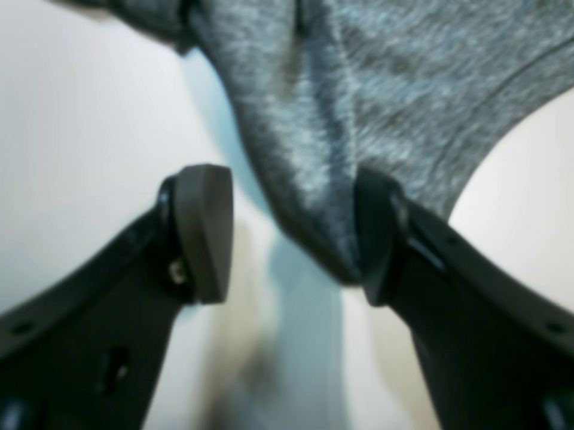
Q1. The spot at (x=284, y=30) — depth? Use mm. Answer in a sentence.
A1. Measured from the camera, the spot at (x=284, y=30) is 135 mm away.

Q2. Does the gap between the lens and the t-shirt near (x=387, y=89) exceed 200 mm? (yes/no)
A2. no

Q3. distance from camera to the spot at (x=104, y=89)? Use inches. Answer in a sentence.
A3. The z-distance from the camera to the spot at (x=104, y=89) is 5.3 in.

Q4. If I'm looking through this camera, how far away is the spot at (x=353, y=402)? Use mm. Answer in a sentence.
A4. The distance between the lens and the spot at (x=353, y=402) is 122 mm.

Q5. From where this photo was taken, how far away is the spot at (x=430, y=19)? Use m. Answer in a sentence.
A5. The depth of the spot at (x=430, y=19) is 0.150 m.

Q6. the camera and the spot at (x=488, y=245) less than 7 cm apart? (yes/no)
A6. no

